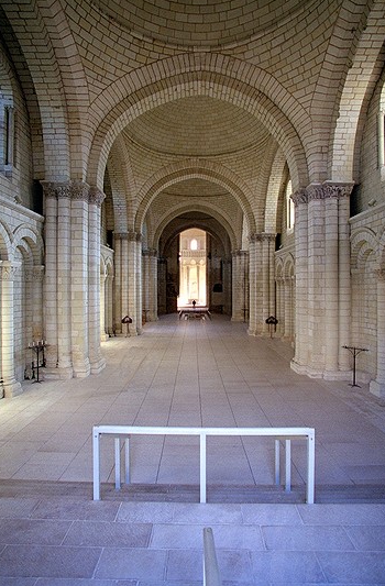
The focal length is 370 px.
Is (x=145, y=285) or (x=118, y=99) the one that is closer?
(x=118, y=99)

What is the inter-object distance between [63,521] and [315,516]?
256 cm

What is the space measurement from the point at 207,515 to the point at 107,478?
1570 millimetres

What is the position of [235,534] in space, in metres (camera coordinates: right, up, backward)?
(0.41, -2.29, -3.53)

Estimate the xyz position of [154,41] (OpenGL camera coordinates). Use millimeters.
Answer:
(-1031, 6857, -9892)

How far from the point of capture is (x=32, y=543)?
3.47m

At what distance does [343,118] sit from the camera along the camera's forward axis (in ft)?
31.7

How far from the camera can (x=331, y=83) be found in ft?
31.1

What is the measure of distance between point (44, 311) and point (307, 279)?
24.9 feet

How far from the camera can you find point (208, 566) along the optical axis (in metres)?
2.14

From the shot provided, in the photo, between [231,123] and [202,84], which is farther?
[231,123]

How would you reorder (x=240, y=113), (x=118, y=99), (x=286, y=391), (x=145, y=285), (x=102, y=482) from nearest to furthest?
(x=102, y=482) → (x=286, y=391) → (x=118, y=99) → (x=240, y=113) → (x=145, y=285)

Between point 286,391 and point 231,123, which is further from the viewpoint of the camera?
point 231,123

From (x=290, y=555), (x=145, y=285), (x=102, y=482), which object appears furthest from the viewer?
(x=145, y=285)

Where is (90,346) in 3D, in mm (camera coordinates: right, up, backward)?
(-2985, -1576, -10855)

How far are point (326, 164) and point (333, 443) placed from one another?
764cm

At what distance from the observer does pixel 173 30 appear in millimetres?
9900

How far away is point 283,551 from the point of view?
10.9ft

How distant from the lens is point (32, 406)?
788 centimetres

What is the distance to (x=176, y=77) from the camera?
1081 cm

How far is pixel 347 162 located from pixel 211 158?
1047 cm

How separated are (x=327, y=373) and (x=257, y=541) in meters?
7.27

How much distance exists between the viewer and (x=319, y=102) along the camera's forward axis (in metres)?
9.86
